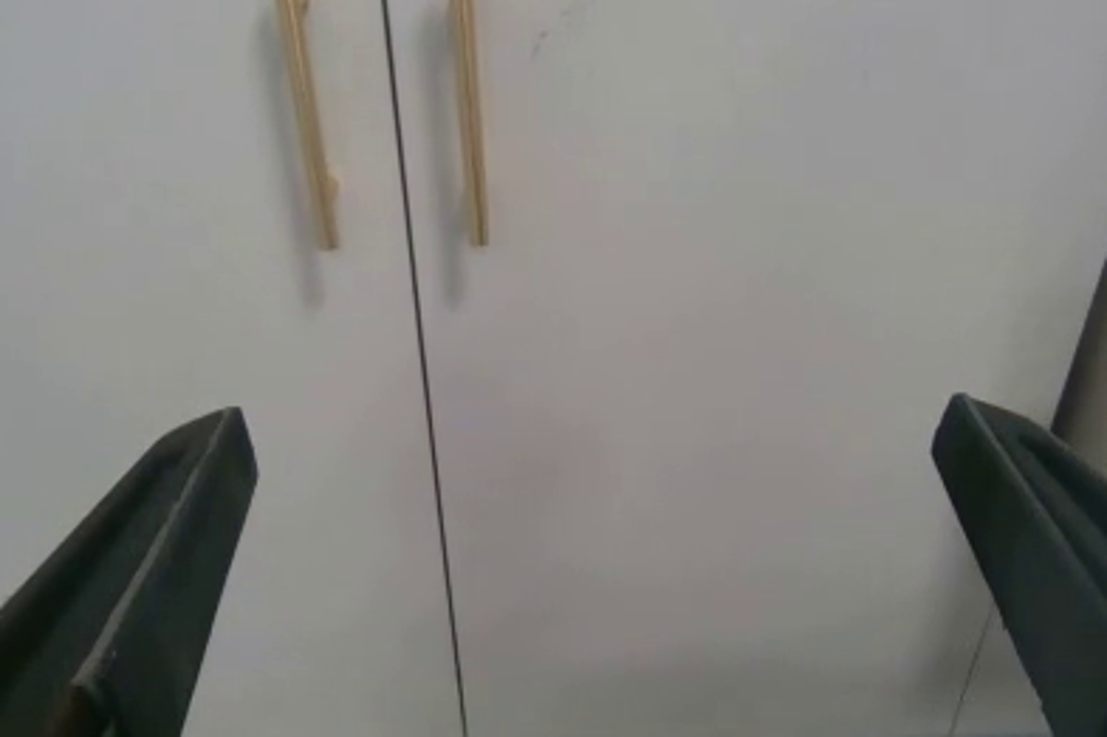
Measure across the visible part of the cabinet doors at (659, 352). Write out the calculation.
True size: about 38.7 cm
Edge pixels: (430, 352), (1071, 352)
Size in pixels = 1071 - 430 = 641 px
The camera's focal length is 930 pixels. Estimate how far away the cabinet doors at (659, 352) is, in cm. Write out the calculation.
Depth = focal length * true size / size in pixels = 930 * 38.7 / 641 = 56.1 cm
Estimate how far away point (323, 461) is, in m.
0.587
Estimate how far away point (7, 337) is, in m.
0.533
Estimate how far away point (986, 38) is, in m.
0.454
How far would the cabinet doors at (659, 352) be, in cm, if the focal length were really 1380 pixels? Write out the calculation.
Depth = focal length * true size / size in pixels = 1380 * 38.7 / 641 = 83.3 cm
